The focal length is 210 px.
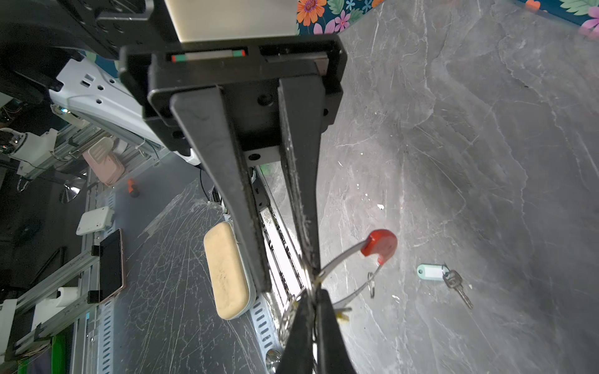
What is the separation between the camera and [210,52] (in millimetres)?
91

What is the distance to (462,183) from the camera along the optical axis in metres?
0.382

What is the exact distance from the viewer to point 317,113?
0.304 feet

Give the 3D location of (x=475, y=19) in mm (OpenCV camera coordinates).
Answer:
(391, -367, 509)

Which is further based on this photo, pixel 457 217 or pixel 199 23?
pixel 457 217

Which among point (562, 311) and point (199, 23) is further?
point (562, 311)

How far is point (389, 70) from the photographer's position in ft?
1.730

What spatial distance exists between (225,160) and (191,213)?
0.546 metres

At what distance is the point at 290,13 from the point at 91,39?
162mm

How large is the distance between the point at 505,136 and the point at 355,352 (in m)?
0.445

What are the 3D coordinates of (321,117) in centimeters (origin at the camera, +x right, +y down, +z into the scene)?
(0.3, -2.6, 9.3)

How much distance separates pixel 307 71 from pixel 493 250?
401 mm

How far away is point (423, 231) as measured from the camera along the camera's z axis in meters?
0.372

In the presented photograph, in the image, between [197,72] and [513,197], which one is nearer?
[197,72]

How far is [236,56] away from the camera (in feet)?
0.306

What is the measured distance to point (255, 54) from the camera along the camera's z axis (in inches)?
3.70

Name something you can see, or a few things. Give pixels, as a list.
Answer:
- keyring (379,244)

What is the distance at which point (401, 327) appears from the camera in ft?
1.091
